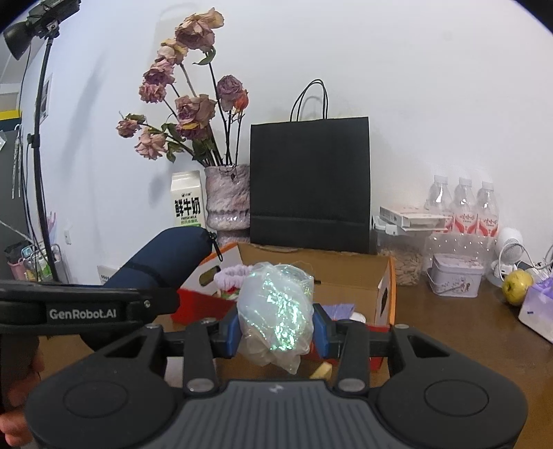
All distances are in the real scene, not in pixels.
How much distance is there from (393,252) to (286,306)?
0.404 meters

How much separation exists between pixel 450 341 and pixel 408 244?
0.211 m

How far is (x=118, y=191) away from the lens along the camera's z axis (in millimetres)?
868

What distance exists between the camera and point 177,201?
54.5 cm

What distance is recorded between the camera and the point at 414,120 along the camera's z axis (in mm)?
461

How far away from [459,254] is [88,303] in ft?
1.991

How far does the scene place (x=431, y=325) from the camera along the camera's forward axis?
338 millimetres

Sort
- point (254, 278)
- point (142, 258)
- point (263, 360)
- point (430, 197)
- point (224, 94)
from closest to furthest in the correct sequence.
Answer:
point (263, 360) < point (254, 278) < point (142, 258) < point (224, 94) < point (430, 197)

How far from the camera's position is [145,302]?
0.127m

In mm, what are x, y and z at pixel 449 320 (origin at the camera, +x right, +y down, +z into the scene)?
(283, 117, 342)

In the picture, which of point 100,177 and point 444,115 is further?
point 100,177

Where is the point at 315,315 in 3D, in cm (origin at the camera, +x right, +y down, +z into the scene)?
(1.9, 3.4, 12.5)

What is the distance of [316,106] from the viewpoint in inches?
21.01

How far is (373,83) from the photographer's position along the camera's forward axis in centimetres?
46.6

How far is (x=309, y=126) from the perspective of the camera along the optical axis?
1.498ft

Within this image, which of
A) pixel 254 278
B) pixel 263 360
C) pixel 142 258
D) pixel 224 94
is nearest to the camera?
pixel 263 360

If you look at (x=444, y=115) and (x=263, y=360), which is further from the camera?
(x=444, y=115)

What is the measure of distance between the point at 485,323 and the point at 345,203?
1.123ft

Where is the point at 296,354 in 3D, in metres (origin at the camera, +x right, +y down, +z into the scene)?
(0.009, 0.052, 0.118)

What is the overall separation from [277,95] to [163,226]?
1.836ft

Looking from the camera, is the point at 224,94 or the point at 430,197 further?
the point at 430,197

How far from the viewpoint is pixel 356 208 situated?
460mm

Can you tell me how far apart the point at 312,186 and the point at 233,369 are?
35.7 centimetres
